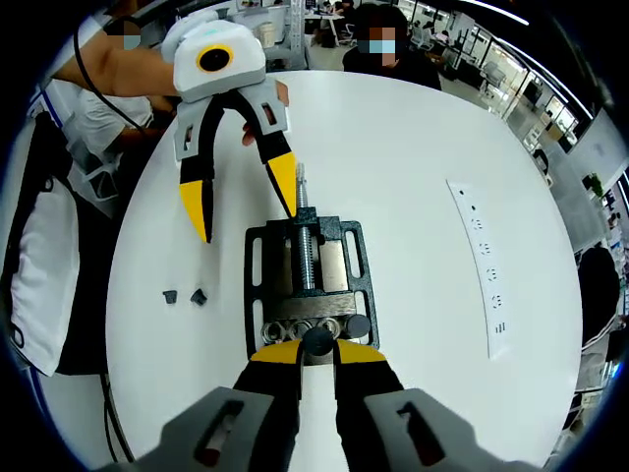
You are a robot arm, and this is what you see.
* **depth reading for the black vise located at (304,258):** 19.5 cm
* **relative depth the white power strip located at (486,266) wrt the seated stopper located at (359,325):** 8.8 cm
* **the surface at (341,324)-to-surface at (410,257) depth gap:** 7.8 cm
* **viewer distance to the dark rubber stopper located at (316,342):** 11.2 cm
* **farther from lens, the surface at (448,171) or the surface at (467,136):** the surface at (467,136)
